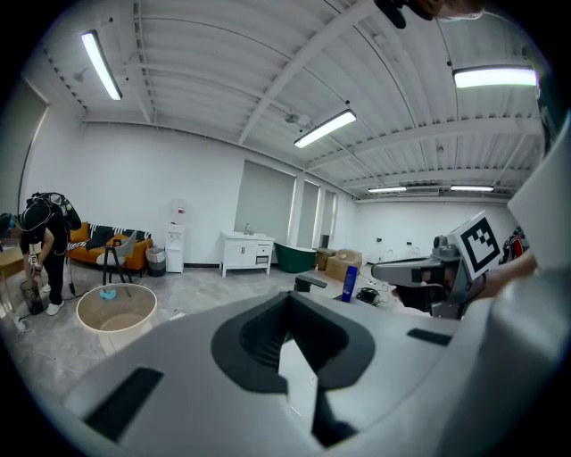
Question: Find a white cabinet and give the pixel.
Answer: (247,252)

